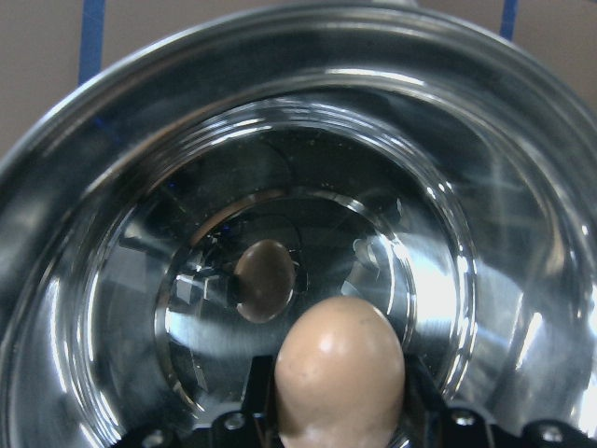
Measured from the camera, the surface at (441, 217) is 23 cm away.
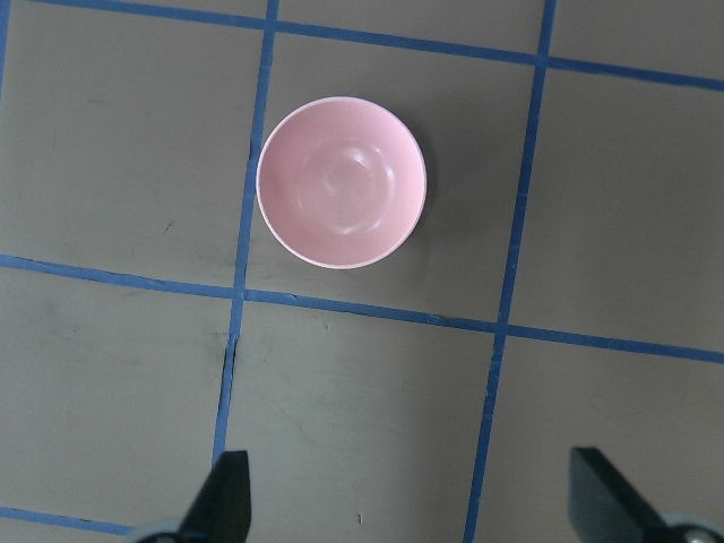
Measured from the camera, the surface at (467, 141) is 46 cm away.
